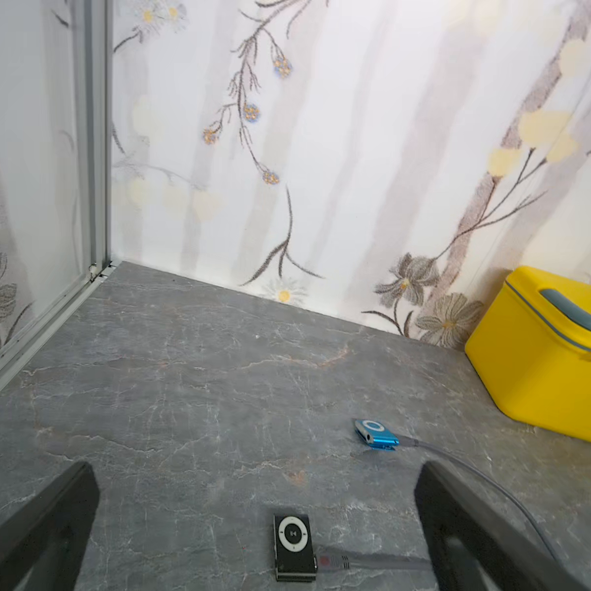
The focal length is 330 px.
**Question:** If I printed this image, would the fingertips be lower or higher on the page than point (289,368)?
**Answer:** lower

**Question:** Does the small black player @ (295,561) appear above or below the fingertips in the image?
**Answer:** below

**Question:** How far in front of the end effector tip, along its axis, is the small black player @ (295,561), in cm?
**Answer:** 7.0 centimetres

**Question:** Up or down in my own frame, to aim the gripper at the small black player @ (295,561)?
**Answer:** down

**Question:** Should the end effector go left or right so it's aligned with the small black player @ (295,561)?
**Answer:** right

